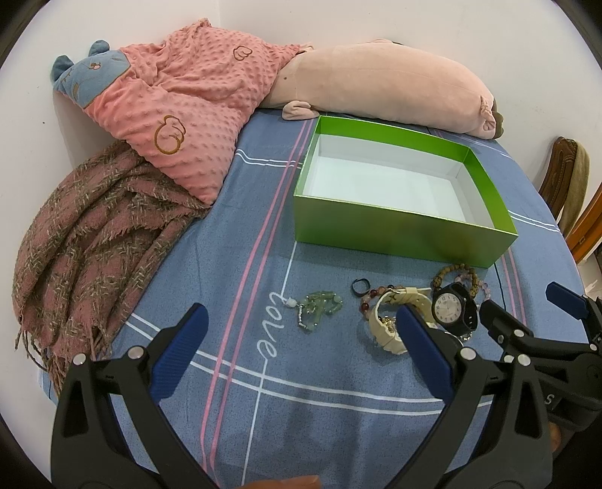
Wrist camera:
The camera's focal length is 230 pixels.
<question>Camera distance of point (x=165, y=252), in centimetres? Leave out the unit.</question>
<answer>24.8</answer>
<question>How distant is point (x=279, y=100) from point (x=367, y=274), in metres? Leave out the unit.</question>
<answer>0.457</answer>
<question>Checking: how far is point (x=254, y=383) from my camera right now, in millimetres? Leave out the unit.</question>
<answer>173</answer>
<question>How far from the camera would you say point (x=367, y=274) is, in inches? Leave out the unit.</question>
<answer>9.6</answer>
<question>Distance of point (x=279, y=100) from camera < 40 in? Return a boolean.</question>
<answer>true</answer>
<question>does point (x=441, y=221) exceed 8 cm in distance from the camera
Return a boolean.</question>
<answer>true</answer>
